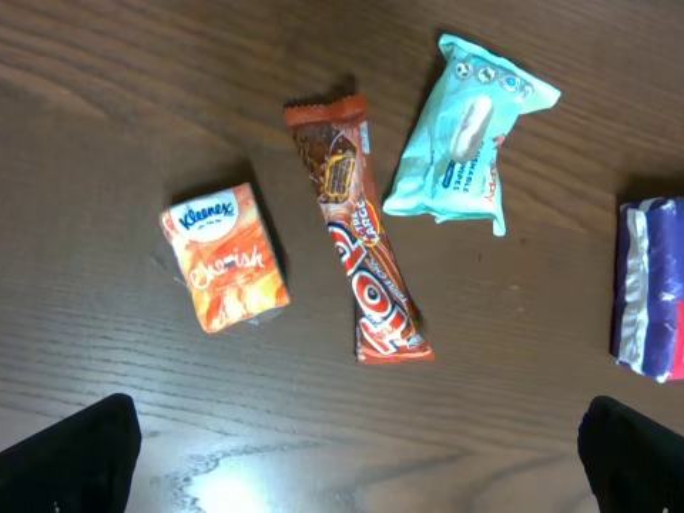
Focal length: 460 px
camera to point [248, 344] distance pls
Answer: ~29.9cm
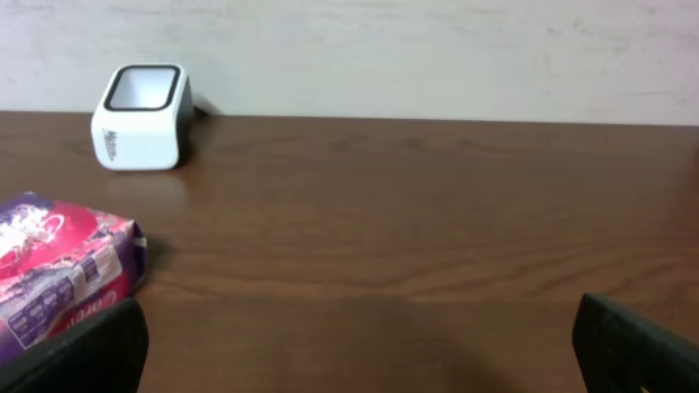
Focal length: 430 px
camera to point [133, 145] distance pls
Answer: ~45.4cm
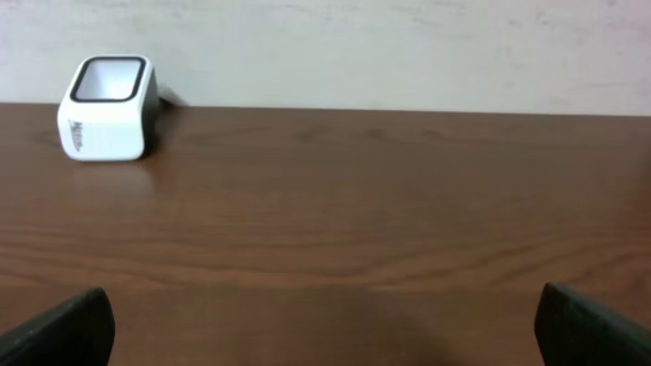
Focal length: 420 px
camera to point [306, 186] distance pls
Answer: ~44.1cm
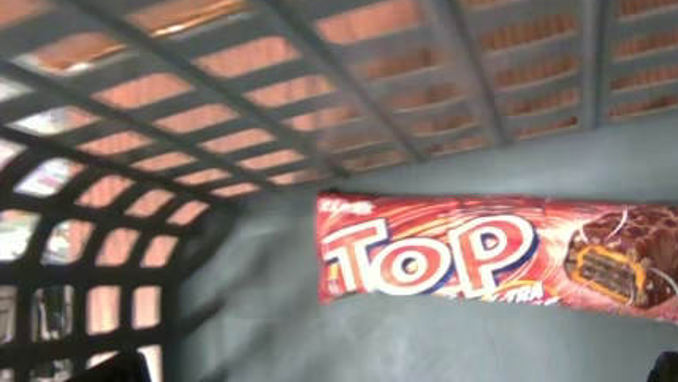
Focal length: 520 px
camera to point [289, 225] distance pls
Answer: ~26.0cm
